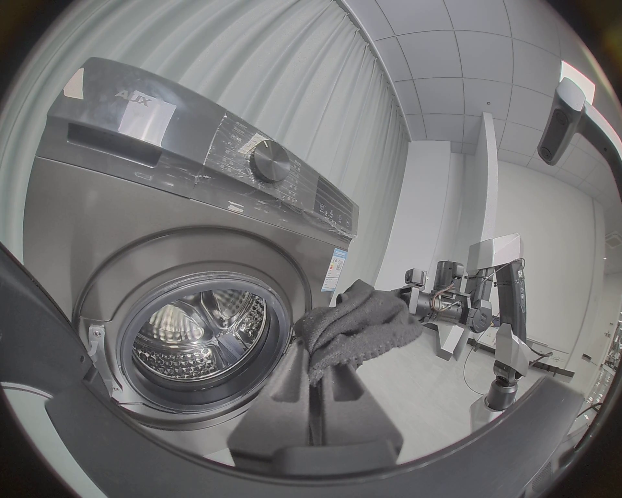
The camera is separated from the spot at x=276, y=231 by 0.265 m.
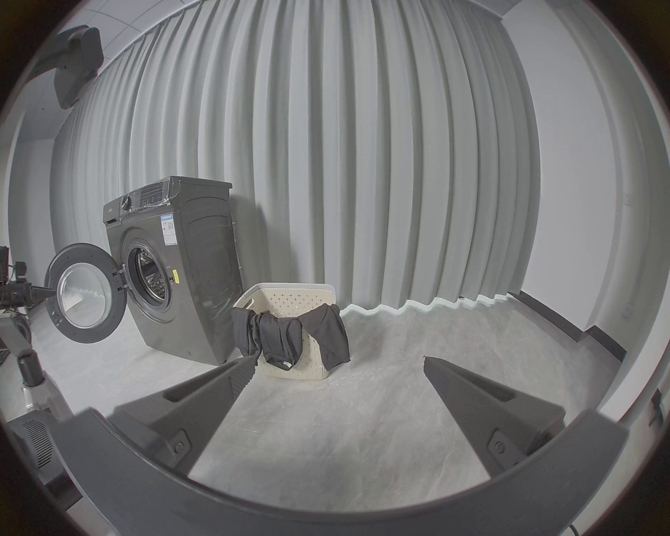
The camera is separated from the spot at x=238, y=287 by 0.945 m.
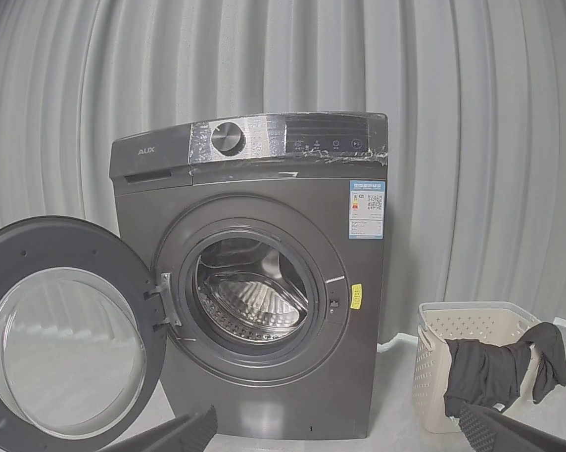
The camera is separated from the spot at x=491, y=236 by 0.959 m.
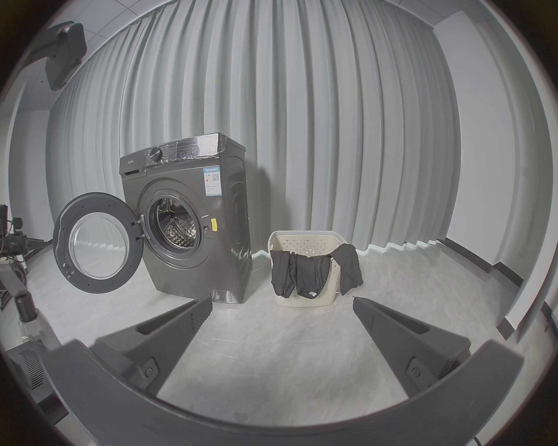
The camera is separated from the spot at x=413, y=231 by 1.244 m.
